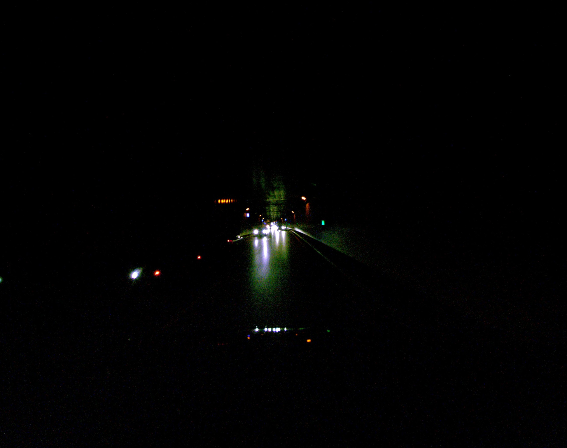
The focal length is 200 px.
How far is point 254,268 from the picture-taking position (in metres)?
7.63

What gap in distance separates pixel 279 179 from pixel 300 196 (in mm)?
9446

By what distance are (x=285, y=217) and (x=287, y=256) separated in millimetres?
67290

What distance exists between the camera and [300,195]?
2107 centimetres

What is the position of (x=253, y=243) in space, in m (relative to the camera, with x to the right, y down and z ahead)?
(-2.98, 1.60, 19.04)

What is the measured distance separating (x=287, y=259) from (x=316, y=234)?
7896mm

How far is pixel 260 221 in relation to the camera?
5642 cm

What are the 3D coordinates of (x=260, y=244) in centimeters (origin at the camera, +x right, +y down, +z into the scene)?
(-213, 158, 1763)

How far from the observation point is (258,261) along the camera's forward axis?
9.23 meters

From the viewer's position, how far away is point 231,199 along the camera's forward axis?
8.85 meters

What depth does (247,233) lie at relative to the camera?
109ft

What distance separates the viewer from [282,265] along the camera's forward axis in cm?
799

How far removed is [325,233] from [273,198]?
36.7 feet

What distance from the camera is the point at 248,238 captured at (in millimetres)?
25861

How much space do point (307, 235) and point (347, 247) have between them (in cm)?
1526

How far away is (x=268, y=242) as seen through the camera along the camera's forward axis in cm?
1948

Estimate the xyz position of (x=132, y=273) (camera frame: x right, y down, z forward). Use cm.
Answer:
(-272, 84, 355)

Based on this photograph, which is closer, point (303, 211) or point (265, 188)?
point (265, 188)

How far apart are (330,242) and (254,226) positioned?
32.5 metres
